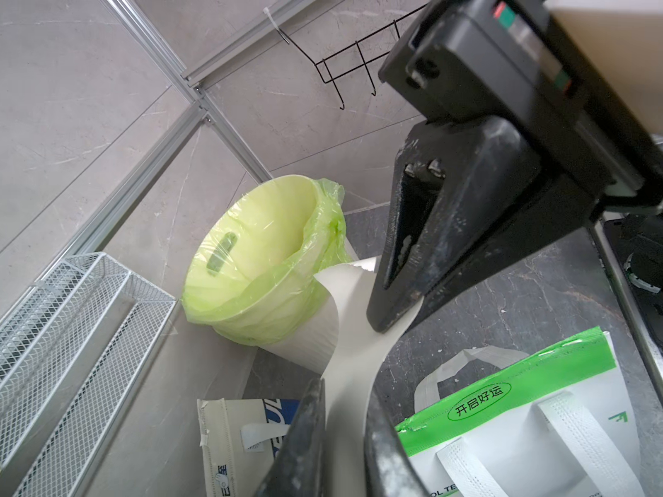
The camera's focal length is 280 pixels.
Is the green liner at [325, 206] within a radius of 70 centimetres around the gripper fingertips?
yep
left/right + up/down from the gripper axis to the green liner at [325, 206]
left by 1.8 centimetres and down by 5.3 centimetres
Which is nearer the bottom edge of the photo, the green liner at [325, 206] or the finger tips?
the finger tips
